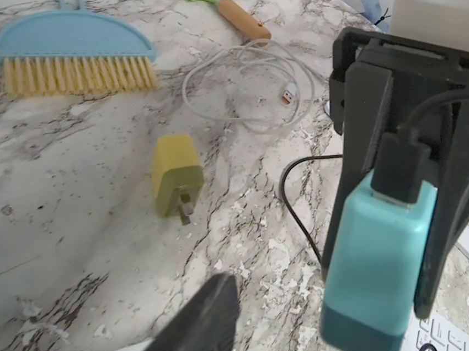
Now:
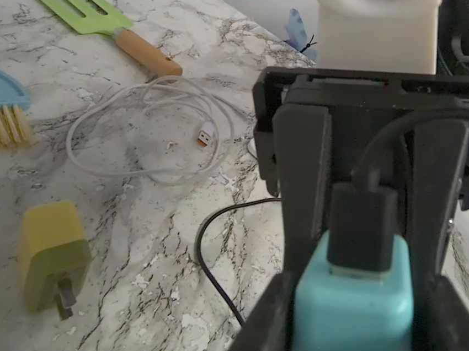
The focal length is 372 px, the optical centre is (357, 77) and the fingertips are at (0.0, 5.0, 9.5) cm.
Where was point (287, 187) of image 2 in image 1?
[349, 128]
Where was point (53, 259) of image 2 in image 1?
[177, 177]
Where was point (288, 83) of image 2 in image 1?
[363, 43]
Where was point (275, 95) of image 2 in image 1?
[350, 53]
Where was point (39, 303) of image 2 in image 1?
[167, 210]
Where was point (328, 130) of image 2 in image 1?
[388, 89]
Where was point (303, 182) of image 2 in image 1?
[362, 127]
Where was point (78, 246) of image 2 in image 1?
[195, 170]
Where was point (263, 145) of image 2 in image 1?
[335, 95]
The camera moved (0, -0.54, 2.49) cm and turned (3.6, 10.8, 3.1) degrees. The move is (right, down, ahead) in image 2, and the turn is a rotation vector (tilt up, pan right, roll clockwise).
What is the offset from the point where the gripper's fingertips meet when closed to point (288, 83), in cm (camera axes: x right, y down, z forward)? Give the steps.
In image 1: (363, 43)
Lens distortion: small, but non-square pixels can throw off triangulation
Depth by eye ≈ 15.0 cm
Right of the camera = (x − centre x) × depth / focal length = (288 − 357) × 15.0 / 372 = -2.8 cm
Down from the camera = (y − centre y) × depth / focal length = (83 − 77) × 15.0 / 372 = 0.2 cm
Offset = (right, down, depth) − fingertips = (-2.8, 0.2, 15.0) − (0.0, 5.0, 9.5) = (-2.8, -4.8, 5.5) cm
Between the fingers? no
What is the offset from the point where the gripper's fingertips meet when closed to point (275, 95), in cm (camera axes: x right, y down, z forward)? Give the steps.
In image 1: (350, 53)
Lens distortion: small, but non-square pixels can throw off triangulation
Depth by eye ≈ 14.7 cm
Right of the camera = (x − centre x) × depth / focal length = (275 − 357) × 14.7 / 372 = -3.2 cm
Down from the camera = (y − centre y) × depth / focal length = (95 − 77) × 14.7 / 372 = 0.7 cm
Offset = (right, down, depth) − fingertips = (-3.2, 0.7, 14.7) − (0.0, 5.0, 9.5) = (-3.2, -4.3, 5.2) cm
Between the fingers? no
